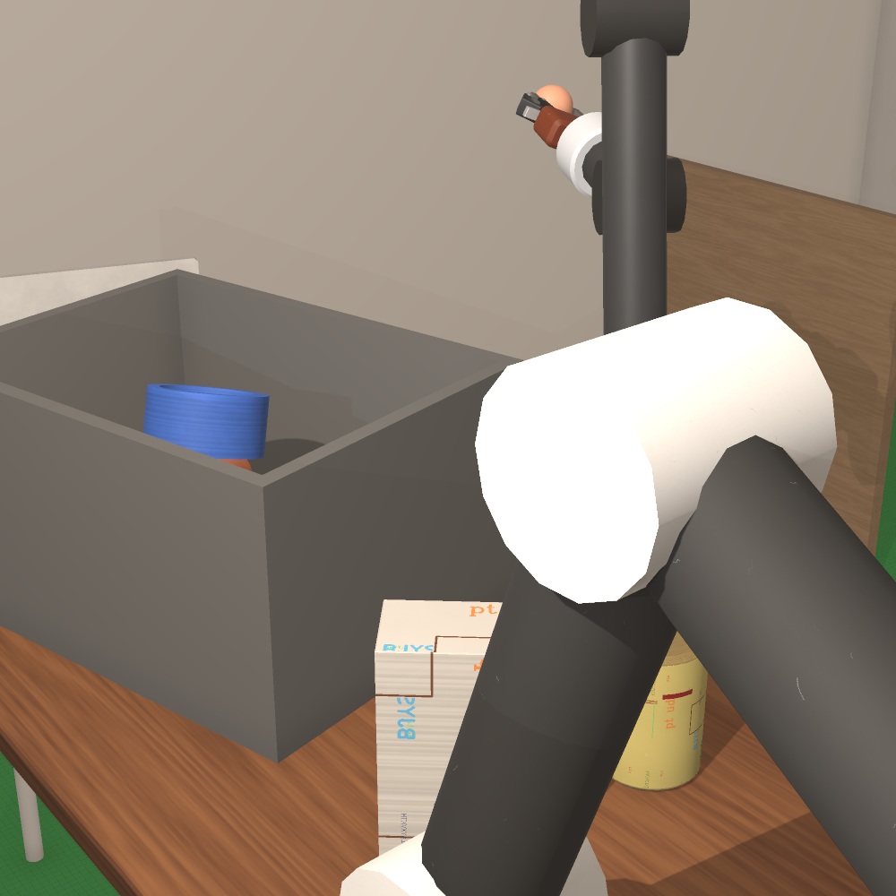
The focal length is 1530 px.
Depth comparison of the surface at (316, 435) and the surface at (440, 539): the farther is the surface at (316, 435).
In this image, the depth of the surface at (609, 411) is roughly 52.5 centimeters.
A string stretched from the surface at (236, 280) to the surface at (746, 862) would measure 310.3 centimeters.
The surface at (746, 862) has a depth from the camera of 99.8 centimeters.
